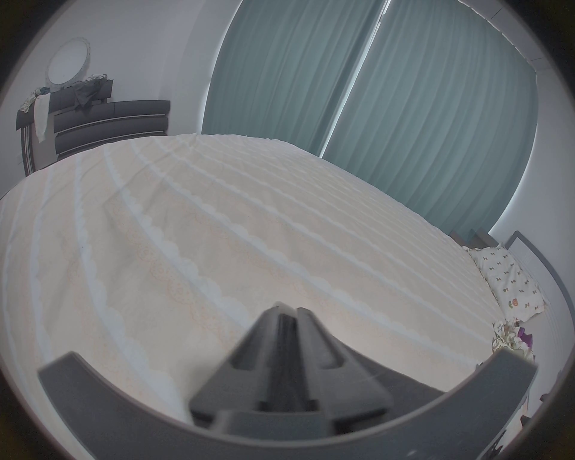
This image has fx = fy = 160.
### From the camera's viewpoint, is the surface at 350,131 closer in than the surface at 150,219? Answer yes or no.
No

### For this image, is the surface at 393,219 less than 50 in away from the camera? Answer yes or no.
Yes

### Order the surface at 216,352 and the surface at 323,352 by distance to the camera: which is closest?
surface at 323,352

### depth of the surface at 174,303
Answer in inches. Number only.
3.8

